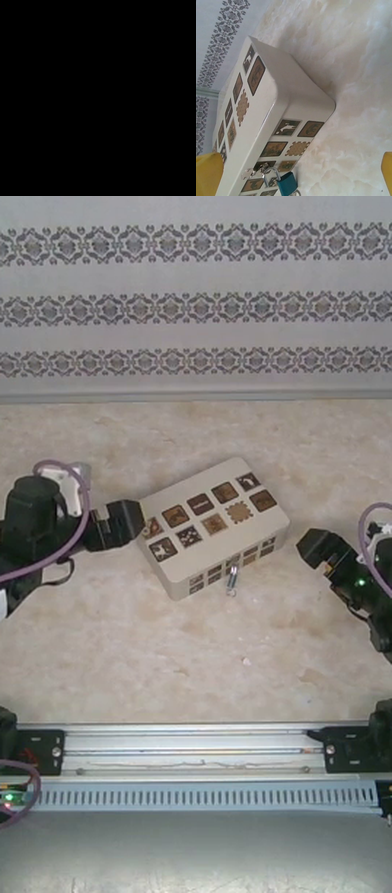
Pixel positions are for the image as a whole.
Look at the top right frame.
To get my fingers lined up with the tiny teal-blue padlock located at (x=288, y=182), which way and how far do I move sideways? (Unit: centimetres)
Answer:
About 1.8 cm left.
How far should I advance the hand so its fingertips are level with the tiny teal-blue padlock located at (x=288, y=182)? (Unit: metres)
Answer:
0.078 m.
